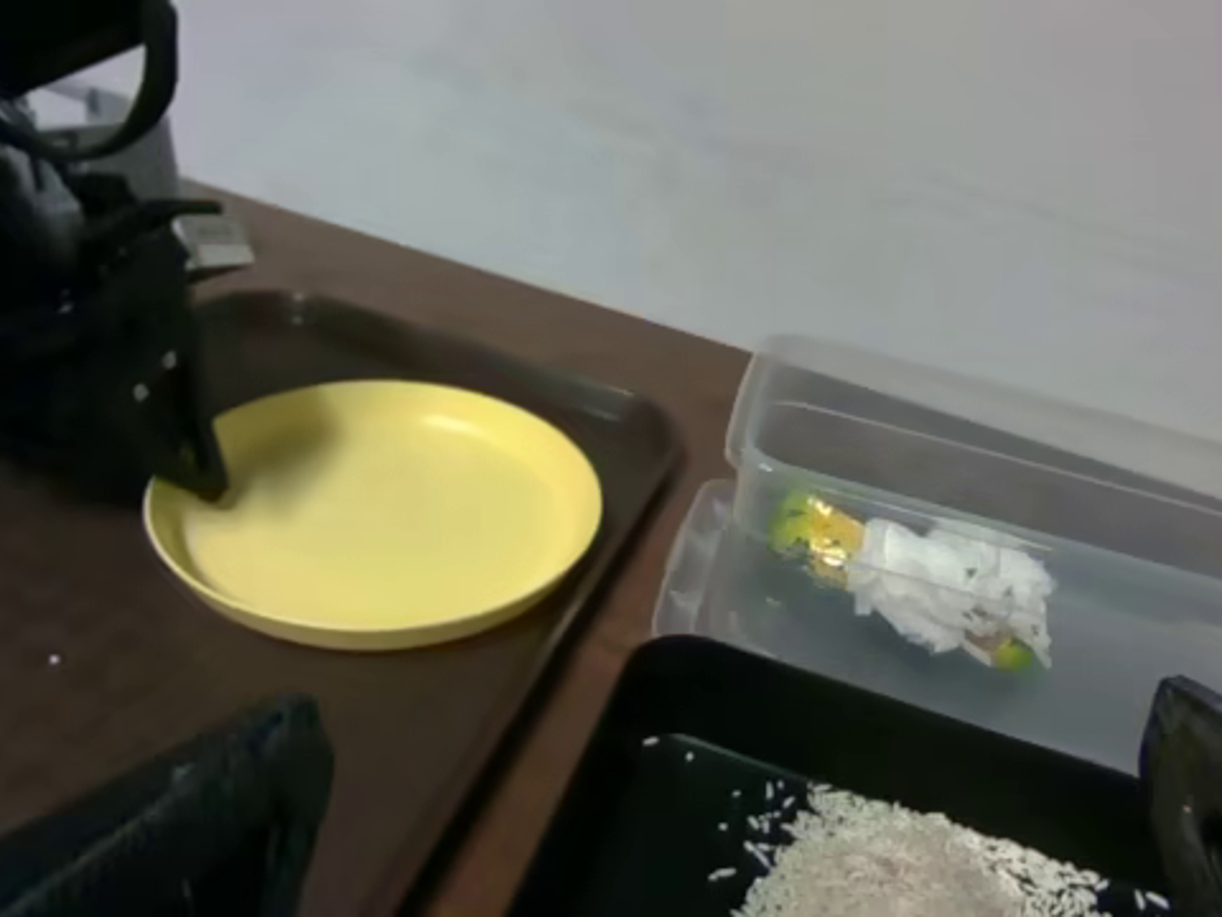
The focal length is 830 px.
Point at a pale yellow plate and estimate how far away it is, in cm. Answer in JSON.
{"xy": [406, 518], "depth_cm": 37.4}
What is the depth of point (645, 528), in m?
0.408
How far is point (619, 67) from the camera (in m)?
0.565
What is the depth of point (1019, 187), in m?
0.529
